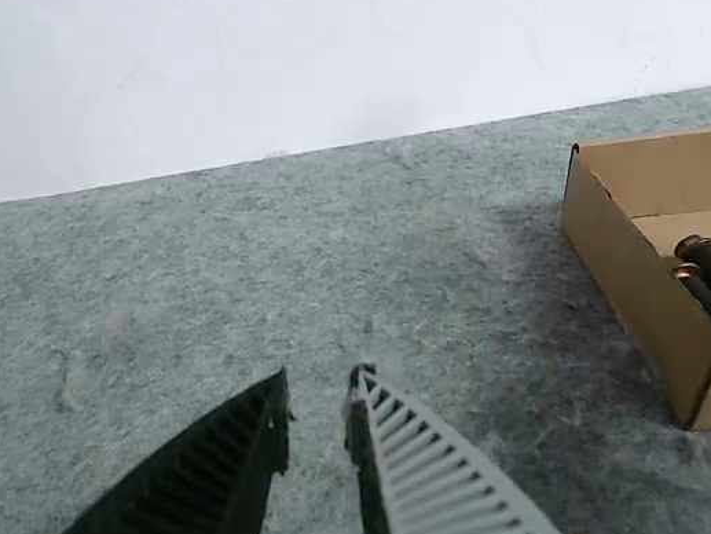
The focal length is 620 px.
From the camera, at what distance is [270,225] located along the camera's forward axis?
1.254 feet

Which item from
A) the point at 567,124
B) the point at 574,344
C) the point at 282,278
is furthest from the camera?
the point at 567,124

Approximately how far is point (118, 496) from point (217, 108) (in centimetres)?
37.3

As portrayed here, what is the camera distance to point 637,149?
0.33 metres

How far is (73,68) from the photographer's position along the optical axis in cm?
39.5

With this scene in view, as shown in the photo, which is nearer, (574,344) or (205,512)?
(205,512)

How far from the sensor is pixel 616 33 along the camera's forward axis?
1.507 ft

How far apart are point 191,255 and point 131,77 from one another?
134 mm

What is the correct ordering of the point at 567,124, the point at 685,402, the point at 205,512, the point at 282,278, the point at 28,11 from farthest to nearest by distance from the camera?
the point at 567,124, the point at 28,11, the point at 282,278, the point at 685,402, the point at 205,512

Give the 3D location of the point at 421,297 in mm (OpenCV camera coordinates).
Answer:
(33, 16, 315)

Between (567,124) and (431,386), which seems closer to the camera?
(431,386)

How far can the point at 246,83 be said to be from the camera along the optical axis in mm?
423

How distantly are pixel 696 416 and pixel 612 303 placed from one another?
0.242 feet

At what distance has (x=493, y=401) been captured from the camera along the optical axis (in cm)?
25.8

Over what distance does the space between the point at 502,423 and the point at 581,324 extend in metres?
0.07

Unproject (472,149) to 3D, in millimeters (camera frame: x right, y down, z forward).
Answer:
(82, -82, 442)

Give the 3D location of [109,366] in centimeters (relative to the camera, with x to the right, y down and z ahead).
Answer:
(-11.8, 4.8, 29.0)

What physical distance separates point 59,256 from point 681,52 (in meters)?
0.46

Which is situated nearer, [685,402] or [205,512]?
[205,512]

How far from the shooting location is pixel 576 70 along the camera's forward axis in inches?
18.46

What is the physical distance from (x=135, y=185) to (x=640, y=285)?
1.081 ft

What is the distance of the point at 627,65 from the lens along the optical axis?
47.5 centimetres

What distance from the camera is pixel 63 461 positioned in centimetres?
24.6
